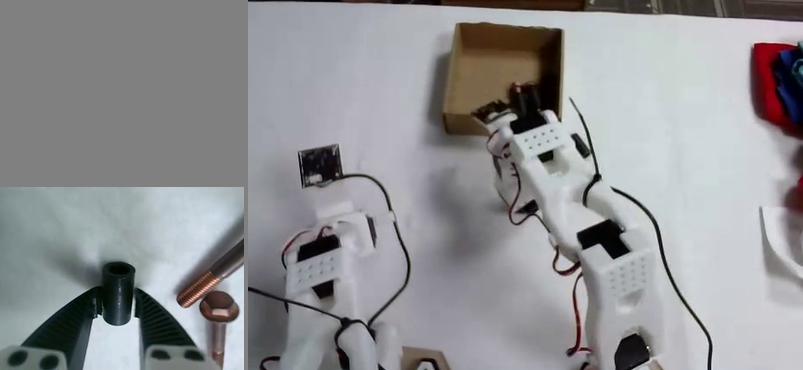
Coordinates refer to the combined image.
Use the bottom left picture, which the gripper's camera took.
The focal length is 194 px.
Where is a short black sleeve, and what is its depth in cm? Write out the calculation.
Position in the image: (119, 285)
Edges: (102, 293), (133, 294)
Apparent size = √((133 - 102)² + (294 - 293)²) = 31 px
Actual size ≈ 1.9 cm
Distance from the camera = focal length · actual size / apparent size = 194 · 1.9 / 31 = 11.9 cm
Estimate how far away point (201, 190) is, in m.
0.091
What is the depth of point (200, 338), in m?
0.140
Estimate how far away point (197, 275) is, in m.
0.115
